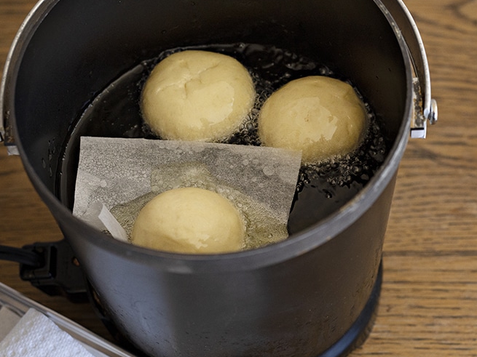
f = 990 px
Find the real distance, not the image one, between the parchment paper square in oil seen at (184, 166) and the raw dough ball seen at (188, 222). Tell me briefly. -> My estimate is 58 mm.
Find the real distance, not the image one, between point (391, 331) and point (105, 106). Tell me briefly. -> My estimate is 244 mm.
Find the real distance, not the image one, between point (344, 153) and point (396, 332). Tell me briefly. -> My estimate is 150 mm.
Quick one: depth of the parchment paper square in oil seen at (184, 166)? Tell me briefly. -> The depth is 595 mm.
